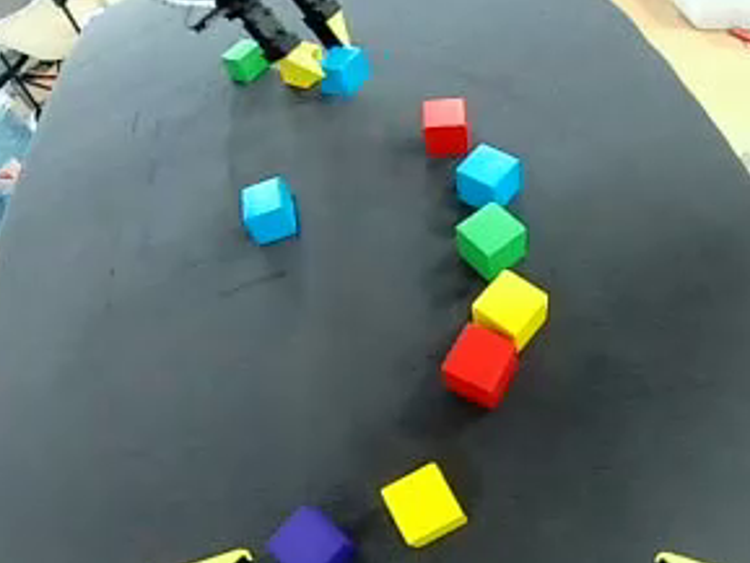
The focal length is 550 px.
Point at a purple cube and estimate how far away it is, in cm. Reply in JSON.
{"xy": [307, 543], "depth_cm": 25.4}
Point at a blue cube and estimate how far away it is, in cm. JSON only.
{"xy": [491, 175], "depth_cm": 33.0}
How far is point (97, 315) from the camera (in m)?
0.362
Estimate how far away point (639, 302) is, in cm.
31.8
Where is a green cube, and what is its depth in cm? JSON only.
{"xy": [491, 239], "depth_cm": 31.2}
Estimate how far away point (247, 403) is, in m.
0.319
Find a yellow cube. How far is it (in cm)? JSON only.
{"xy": [421, 504], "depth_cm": 25.8}
